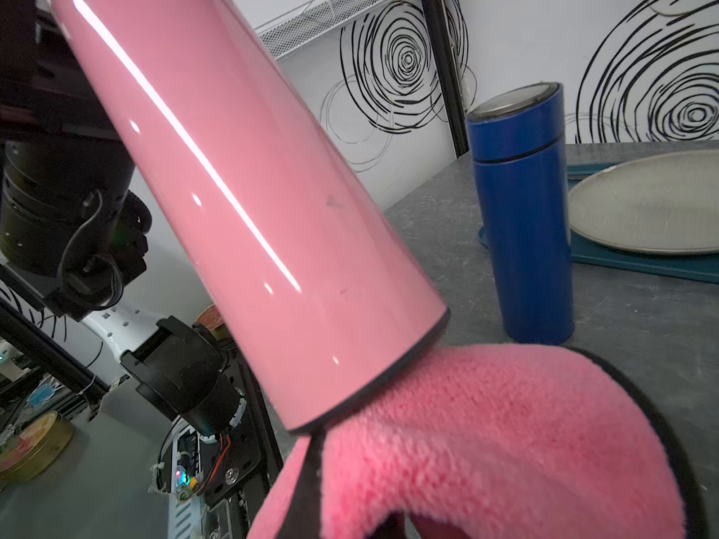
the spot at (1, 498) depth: 45.5 centimeters
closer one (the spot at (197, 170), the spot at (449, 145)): The spot at (197, 170)
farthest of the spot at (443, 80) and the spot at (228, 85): The spot at (443, 80)
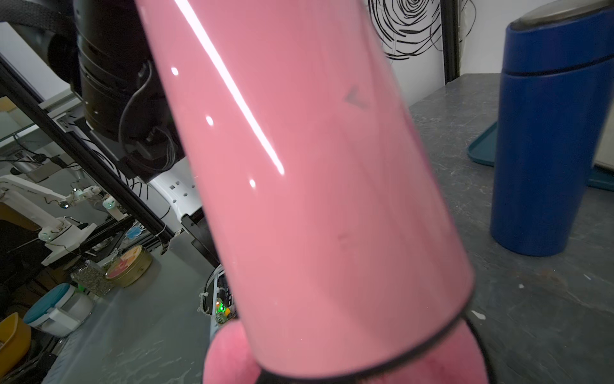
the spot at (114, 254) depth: 62.4 centimeters
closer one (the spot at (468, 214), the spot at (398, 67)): The spot at (468, 214)
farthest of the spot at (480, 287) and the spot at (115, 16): The spot at (480, 287)
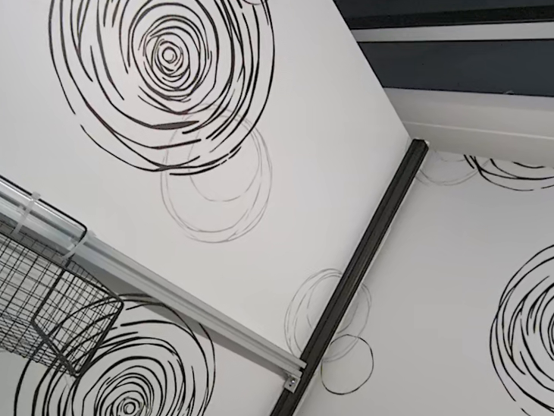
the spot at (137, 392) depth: 78.3 centimeters
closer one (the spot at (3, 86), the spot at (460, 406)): The spot at (3, 86)
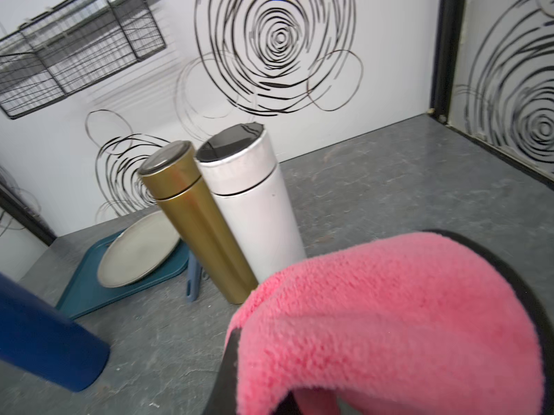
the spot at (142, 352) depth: 32.0 centimeters
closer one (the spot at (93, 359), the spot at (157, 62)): The spot at (93, 359)
